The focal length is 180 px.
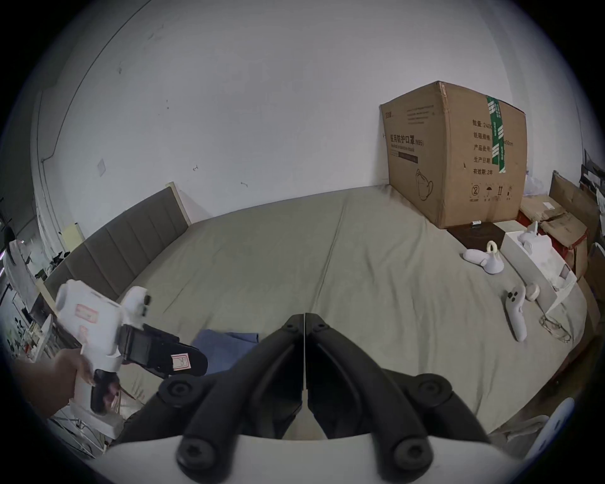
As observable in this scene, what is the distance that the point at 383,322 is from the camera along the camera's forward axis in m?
0.305

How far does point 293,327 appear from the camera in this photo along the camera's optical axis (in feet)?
0.312

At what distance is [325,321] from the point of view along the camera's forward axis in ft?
1.125

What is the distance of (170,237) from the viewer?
1.047 meters

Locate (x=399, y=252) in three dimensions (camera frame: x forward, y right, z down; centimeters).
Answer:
(46.5, 27.7, 2.8)

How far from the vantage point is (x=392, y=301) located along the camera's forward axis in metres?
0.339

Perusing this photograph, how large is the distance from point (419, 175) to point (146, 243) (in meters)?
1.496

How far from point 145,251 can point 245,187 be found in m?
0.783

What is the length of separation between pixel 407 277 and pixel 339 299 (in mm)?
179

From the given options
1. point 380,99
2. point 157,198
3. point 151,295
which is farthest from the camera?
point 157,198

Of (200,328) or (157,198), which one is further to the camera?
(157,198)

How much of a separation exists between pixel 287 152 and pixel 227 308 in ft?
3.002

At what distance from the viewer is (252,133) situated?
93.1 centimetres

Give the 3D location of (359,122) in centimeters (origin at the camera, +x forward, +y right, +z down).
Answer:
(85.1, 32.7, -69.4)

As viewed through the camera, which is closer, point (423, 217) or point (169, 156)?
point (423, 217)

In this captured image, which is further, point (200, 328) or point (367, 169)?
point (367, 169)

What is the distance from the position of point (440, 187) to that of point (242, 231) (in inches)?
33.62

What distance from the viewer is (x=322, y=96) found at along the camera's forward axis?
0.790 metres

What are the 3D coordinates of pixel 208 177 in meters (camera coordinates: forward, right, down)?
(1.097, -0.664, -0.456)

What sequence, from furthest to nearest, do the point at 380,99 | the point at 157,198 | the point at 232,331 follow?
the point at 157,198
the point at 380,99
the point at 232,331

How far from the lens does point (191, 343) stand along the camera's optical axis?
33.6cm

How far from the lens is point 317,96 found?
792mm

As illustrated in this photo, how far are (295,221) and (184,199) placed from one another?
102.5 centimetres
